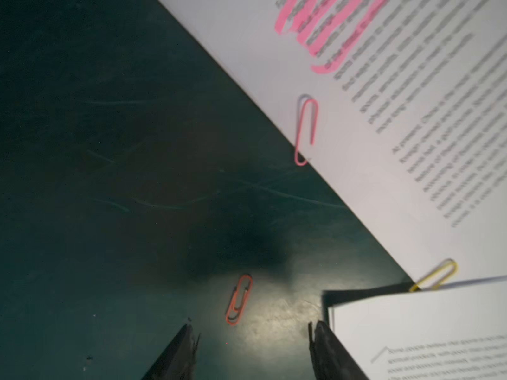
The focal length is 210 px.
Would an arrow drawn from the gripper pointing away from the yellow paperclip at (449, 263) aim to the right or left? left
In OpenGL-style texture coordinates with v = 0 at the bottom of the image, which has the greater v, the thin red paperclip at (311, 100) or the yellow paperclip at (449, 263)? the thin red paperclip
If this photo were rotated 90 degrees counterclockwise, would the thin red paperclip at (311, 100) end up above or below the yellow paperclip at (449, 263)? below
